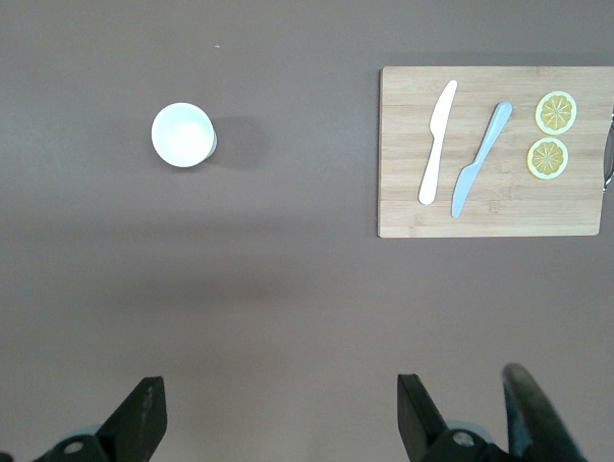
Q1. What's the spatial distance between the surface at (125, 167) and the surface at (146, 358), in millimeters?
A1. 293mm

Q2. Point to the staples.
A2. The camera can't see the staples from here.

